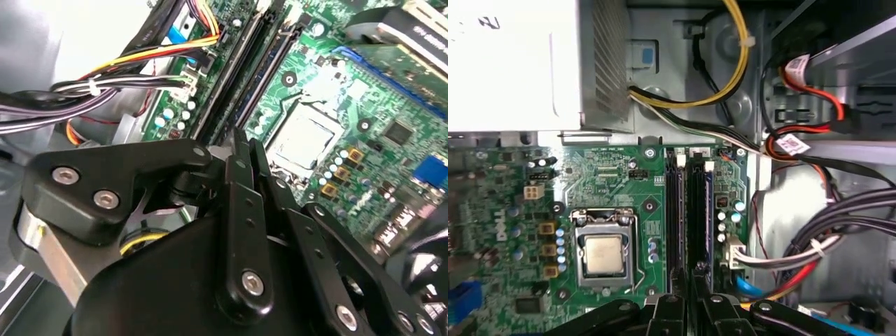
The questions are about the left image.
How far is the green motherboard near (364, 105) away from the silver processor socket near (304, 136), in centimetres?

Approximately 5.4 centimetres.

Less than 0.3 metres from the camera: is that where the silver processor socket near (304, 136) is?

yes

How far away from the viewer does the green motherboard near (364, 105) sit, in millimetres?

The depth is 221 millimetres.

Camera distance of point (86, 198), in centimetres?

Approximately 7.0 centimetres.

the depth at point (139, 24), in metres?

0.210 metres or so.

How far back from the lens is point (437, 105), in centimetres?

Its depth is about 19.6 centimetres.

